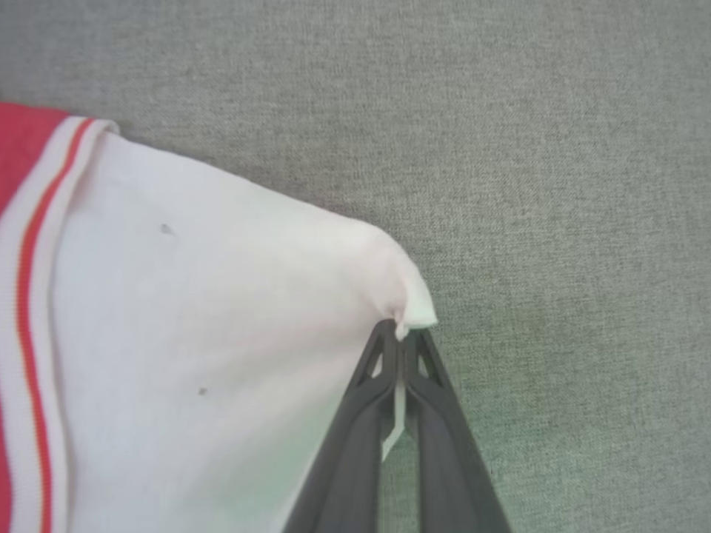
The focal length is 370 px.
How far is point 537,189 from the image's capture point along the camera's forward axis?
124mm

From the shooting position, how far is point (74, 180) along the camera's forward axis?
0.378 ft

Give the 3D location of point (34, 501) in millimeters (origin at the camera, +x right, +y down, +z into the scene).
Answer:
(-91, 67, 108)

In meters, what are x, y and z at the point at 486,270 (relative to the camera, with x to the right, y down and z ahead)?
(0.044, 0.001, 0.120)

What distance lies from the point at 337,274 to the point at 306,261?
0.010m

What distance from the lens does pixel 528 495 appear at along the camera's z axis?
11.3 centimetres

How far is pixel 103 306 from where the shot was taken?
0.366 ft

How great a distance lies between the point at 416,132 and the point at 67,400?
135 mm

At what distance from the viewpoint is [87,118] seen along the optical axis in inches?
4.76

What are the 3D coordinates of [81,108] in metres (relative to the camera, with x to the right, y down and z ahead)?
(-0.091, -0.053, 0.128)

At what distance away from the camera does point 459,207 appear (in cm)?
12.3

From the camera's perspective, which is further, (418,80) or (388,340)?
(418,80)

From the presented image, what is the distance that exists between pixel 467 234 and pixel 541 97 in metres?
0.062

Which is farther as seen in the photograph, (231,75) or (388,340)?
(231,75)

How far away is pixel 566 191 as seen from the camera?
12.4 centimetres

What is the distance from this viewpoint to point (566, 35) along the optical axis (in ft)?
0.439

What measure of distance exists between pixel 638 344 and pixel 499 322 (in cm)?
5.2

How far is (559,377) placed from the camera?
116mm

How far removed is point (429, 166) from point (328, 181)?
0.115ft

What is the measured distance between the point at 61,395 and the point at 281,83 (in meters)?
0.117

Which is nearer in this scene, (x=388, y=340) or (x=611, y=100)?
(x=388, y=340)
